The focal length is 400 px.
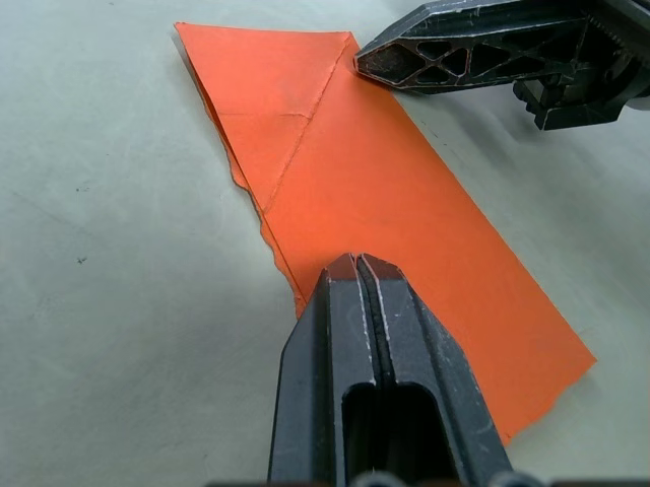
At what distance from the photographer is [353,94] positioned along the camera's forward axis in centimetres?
14.2

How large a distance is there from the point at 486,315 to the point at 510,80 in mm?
87

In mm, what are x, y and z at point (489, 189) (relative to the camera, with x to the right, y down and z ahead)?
(62, -20, 151)

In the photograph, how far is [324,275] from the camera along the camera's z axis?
3.37 inches

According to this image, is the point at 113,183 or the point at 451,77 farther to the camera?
the point at 451,77

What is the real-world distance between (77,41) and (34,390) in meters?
0.102

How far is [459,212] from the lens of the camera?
0.131m

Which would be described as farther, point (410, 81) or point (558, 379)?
point (410, 81)

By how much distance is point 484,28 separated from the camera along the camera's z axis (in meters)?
0.127

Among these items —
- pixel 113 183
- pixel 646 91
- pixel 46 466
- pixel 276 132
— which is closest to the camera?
pixel 46 466

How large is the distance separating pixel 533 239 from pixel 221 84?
0.396 ft

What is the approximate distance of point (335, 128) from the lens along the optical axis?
12.7 cm

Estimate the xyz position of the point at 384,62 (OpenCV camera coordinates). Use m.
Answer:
(0.021, -0.065, 0.144)

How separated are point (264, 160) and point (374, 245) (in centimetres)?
3.9

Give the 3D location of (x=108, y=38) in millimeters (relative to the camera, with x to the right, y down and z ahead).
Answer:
(-68, -64, 124)

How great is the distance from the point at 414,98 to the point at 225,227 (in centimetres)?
10.2

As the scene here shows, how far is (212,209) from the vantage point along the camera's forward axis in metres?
0.105

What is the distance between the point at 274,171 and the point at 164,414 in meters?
0.066

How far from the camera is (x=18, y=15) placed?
0.384 feet

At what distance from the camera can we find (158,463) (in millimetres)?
74

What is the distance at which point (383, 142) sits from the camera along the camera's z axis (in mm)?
132

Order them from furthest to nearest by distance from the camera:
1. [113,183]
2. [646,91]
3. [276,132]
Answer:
[646,91]
[276,132]
[113,183]

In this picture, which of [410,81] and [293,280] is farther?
[410,81]
